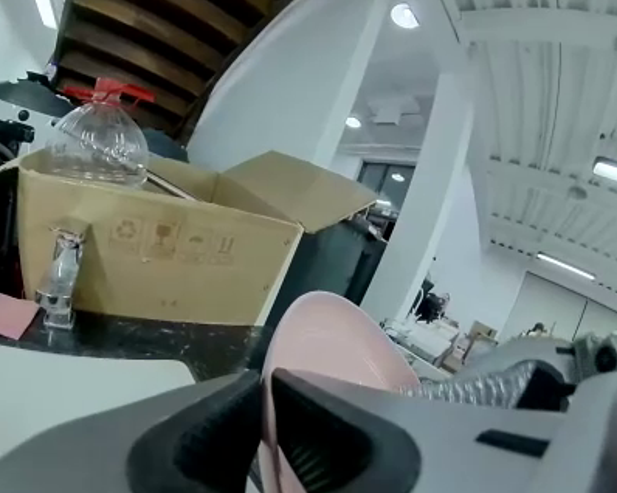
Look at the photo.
- How much distance separates the camera from the cardboard box at pixel (155, 261)? No need to be exact. Write numbers in words.
- Thirty-five centimetres.
- distance from camera to the tap at pixel (62, 278)? No need to be exact. Write numbers in words.
- Twenty-two centimetres.
- For point (281, 132) and point (392, 250), whose distance to the camera is larger?
- Point (392, 250).
- Ranking point (330, 239) and point (419, 127) by distance from the camera, which comes out farther?
- Point (419, 127).
- Check whether the distance from the camera to point (454, 154) is below 61 centimetres.
- Nope.
- Report the depth value at point (166, 76). No need to be exact. Write numbers in words.
- One hundred thirty-two centimetres.
- In this photo, does point (396, 298) lie less than 72 centimetres from the point the shot was taken from?
- Nope.
